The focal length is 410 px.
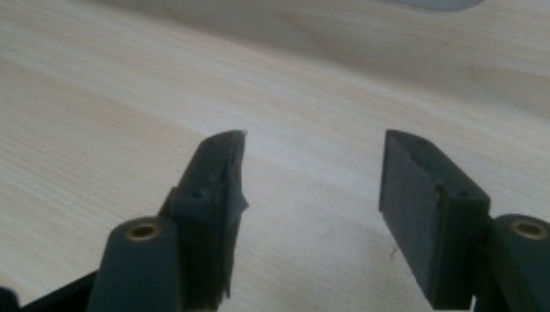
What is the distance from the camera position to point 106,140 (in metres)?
0.172

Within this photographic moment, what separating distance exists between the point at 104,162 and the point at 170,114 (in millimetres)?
33

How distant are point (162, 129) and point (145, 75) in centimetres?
3.2

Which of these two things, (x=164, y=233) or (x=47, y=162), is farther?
(x=47, y=162)

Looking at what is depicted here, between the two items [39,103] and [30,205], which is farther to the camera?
[39,103]

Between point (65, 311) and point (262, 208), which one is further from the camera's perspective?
point (262, 208)

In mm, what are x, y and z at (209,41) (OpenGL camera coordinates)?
(-31, 53, -185)

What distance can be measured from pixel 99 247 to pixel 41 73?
10.1 cm

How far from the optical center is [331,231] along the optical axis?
139 millimetres

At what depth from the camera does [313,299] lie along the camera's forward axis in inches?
5.15

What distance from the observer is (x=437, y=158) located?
0.282 feet

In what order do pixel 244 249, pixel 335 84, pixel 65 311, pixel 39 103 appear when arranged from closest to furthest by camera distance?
pixel 65 311 < pixel 244 249 < pixel 335 84 < pixel 39 103

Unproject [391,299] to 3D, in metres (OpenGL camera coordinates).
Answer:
(0.036, -0.044, -0.127)

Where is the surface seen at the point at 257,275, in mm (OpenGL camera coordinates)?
(-6, -40, -137)

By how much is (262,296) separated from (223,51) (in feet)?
0.349

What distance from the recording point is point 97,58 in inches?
7.63

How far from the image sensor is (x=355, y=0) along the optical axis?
0.180m

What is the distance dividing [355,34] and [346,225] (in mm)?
84

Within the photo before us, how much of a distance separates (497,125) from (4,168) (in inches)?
7.89

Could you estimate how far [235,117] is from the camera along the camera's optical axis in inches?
6.50

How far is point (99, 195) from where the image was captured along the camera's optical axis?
0.161m

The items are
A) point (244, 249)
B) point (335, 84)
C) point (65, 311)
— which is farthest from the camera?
point (335, 84)

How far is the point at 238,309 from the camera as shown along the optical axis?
13.3cm
